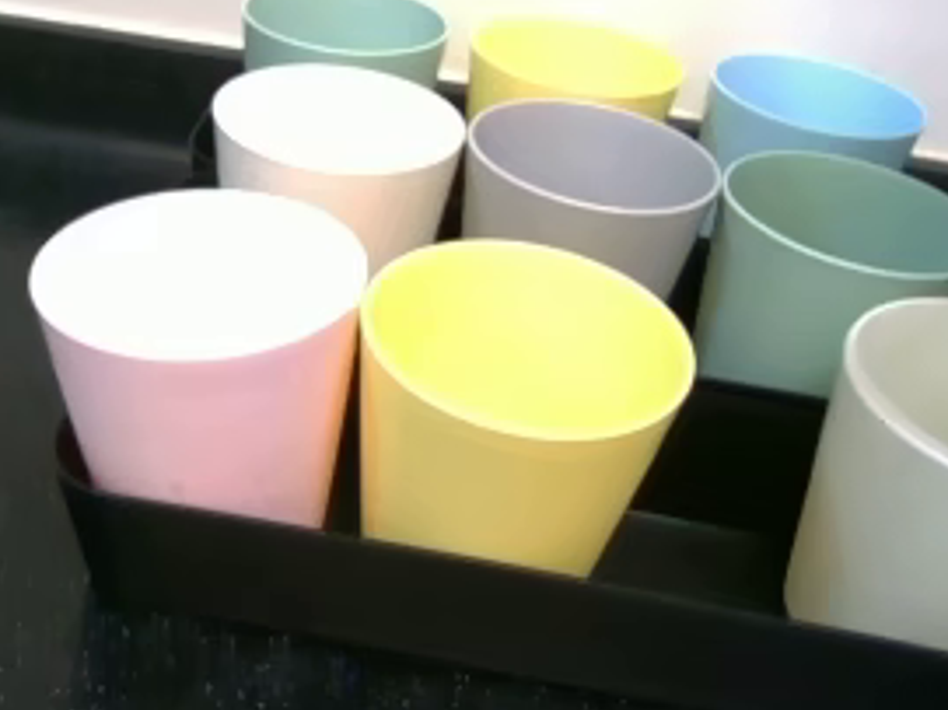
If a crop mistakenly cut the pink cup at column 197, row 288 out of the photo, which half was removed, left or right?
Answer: Left
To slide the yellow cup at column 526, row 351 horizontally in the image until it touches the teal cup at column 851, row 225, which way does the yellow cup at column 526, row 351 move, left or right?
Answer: Right
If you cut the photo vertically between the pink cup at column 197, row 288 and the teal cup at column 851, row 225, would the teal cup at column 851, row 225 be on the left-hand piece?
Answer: No
